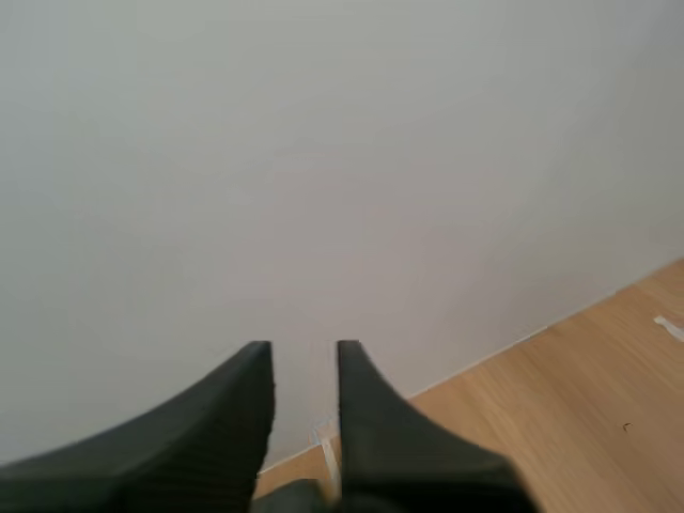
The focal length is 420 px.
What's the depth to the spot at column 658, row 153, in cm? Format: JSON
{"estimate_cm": 44.8}
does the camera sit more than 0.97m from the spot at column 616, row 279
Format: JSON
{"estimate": false}
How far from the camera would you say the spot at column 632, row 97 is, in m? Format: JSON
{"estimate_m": 0.396}
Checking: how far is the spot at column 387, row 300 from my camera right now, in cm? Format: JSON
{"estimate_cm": 44.5}
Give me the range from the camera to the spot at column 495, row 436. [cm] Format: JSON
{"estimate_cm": 48.3}
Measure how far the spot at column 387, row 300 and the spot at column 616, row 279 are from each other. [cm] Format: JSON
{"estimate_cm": 33.3}
